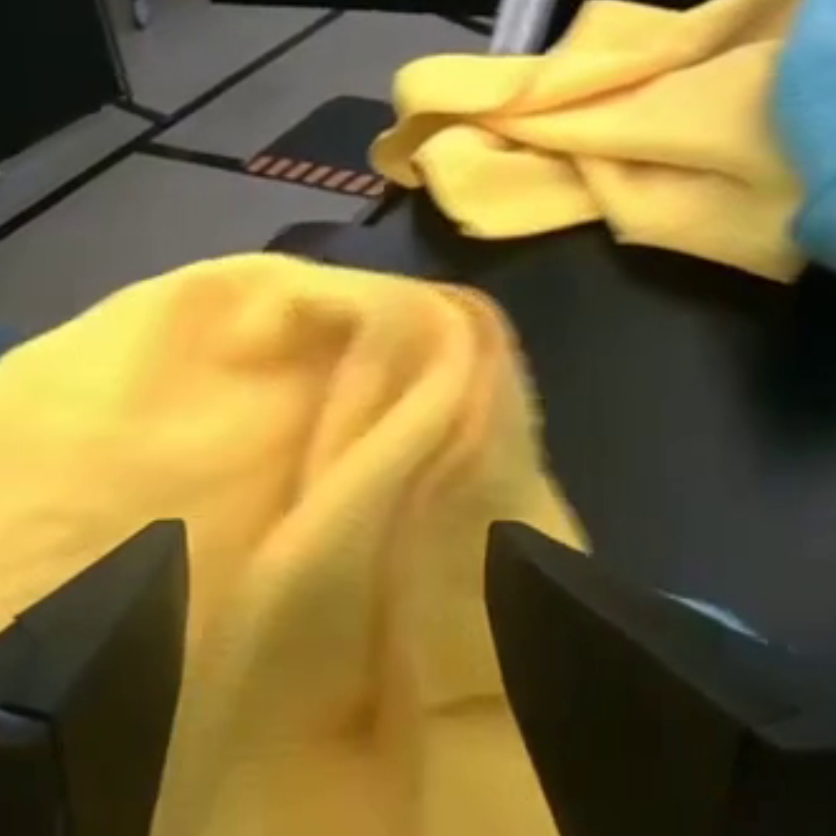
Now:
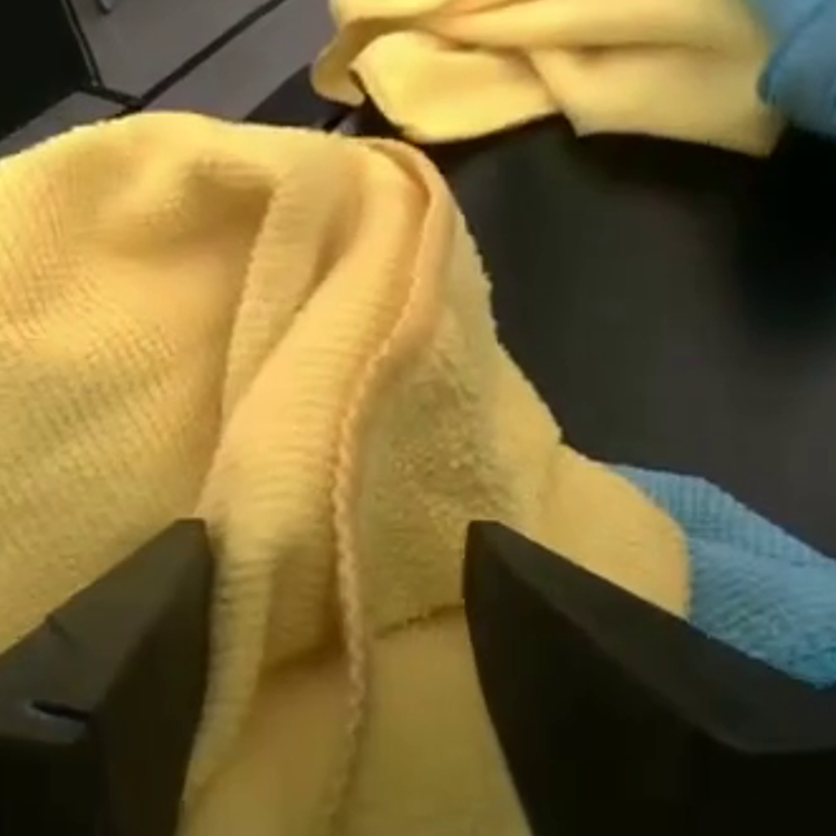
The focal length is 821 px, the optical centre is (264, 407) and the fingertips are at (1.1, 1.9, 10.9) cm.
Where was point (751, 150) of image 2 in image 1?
[776, 276]
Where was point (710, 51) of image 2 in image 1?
[745, 184]
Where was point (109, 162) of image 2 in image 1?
[222, 294]
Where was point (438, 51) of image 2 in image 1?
[493, 150]
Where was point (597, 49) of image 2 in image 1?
[640, 164]
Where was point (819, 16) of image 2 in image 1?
out of view
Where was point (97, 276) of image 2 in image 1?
[203, 386]
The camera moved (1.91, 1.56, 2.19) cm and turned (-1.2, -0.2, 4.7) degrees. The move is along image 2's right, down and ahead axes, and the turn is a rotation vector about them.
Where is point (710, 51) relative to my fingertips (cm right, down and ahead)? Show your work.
Same point in image 1: (745, 184)
Lens distortion: small
Corrected for the turn = (745, 184) rotated by (1.2, 0.2, -4.7) degrees = (731, 126)
Disparity in y = 126 - 51 = 75 px
Pixels from centre = 126 - 407 = -281 px
Depth = (focal length * move down - pixels from centre * move ahead) / disparity = (821 * 1.56 - (-281) * 2.19) / 75 = (1280.76 - (-615.39)) / 75 = 1896.15 / 75 = 25.3 cm
Right of the camera ≈ 13.9 cm
Down from the camera ≈ -11.1 cm
From the fingertips = (right, down, depth) - fingertips = (13.9, -11.1, 25.3) - (1.1, 1.9, 10.9) = (12.8, -13.0, 14.4) cm
If I closed now, would that point be between the fingertips? no
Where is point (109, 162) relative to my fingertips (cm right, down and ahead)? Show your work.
Same point in image 1: (222, 294)
Lens distortion: small
Corrected for the turn = (222, 294) rotated by (1.2, 0.2, -4.7) degrees = (215, 280)
Disparity in y = 280 - 162 = 118 px
Pixels from centre = 280 - 407 = -127 px
Depth = (focal length * move down - pixels from centre * move ahead) / disparity = (821 * 1.56 - (-127) * 2.19) / 118 = (1280.76 - (-278.13)) / 118 = 1558.89 / 118 = 13.2 cm
Right of the camera = (x - centre x) * depth / focal length = (109 - 264) * 13.2 / 821 = -2.5 cm
Down from the camera = (y - centre y) * depth / focal length = (162 - 407) * 13.2 / 821 = -3.9 cm
From the fingertips = (right, down, depth) - fingertips = (-2.5, -3.9, 13.2) - (1.1, 1.9, 10.9) = (-3.6, -5.8, 2.3) cm
If I closed now, would that point be between the fingertips? no
